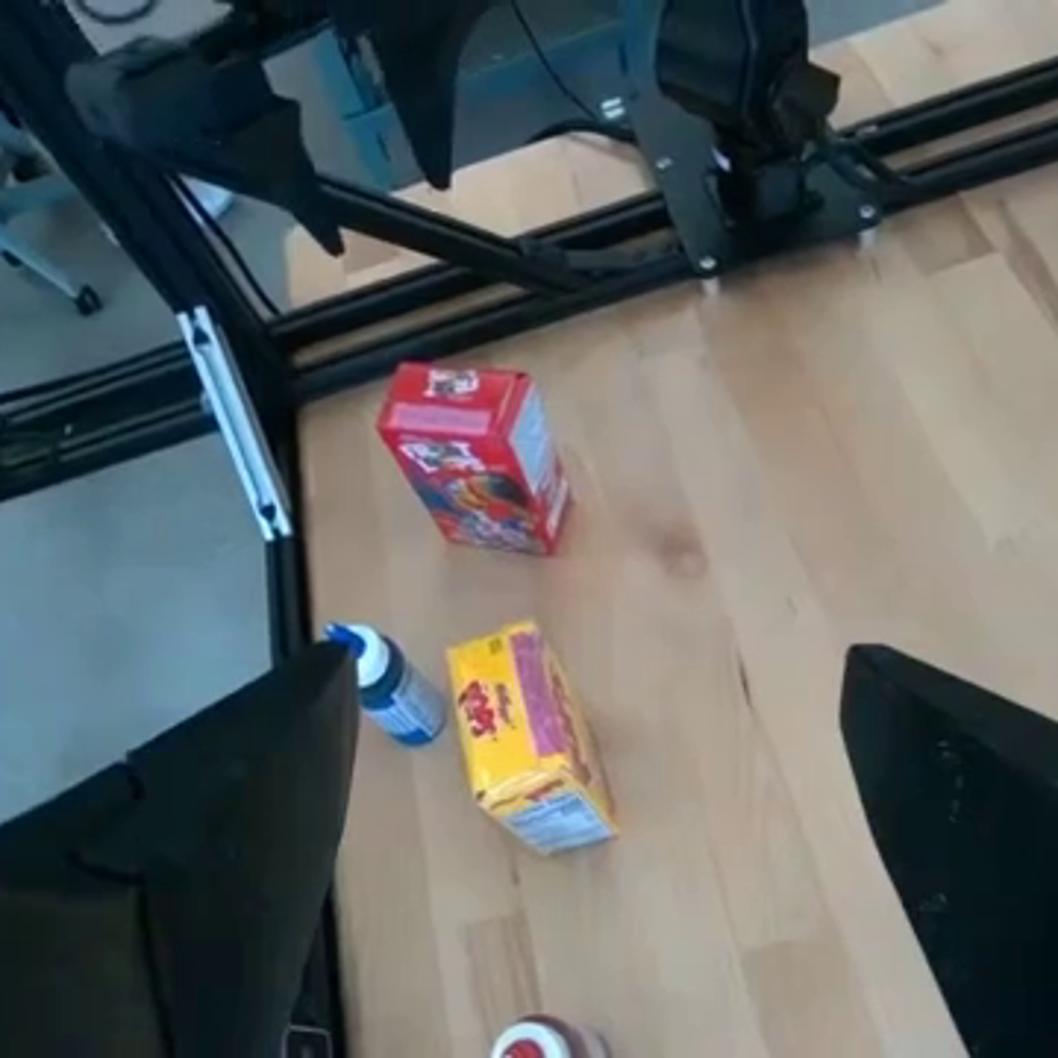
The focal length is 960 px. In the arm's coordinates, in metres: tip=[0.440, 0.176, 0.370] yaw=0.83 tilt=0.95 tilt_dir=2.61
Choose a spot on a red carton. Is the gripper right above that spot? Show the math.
Red carton: at (477, 456)
Spot straight below the gripper: (784, 1011)
Error right in the picture: about -0.113 m
Error up in the picture: about 0.245 m
Picture right, in the arm's axes = (cos(yaw), sin(yaw)) = (cos(0.83), sin(0.83)) = (0.675, 0.738)
Picture up, in the arm's axes = (-sin(yaw), cos(yaw)) = (-0.738, 0.675)
Move = error right * picture right + error up * picture up = -0.113 * (0.675, 0.738) + 0.245 * (-0.738, 0.675) = (-0.257, 0.082) m
New position = tip + move = (0.440, 0.176) + (-0.257, 0.082) = (0.183, 0.258) m
Length of the move = sqrt((-0.257)^2 + 0.082^2) = 0.270 m
Lined up (within 0.02 m)? 0.270 >= 0.02, so no
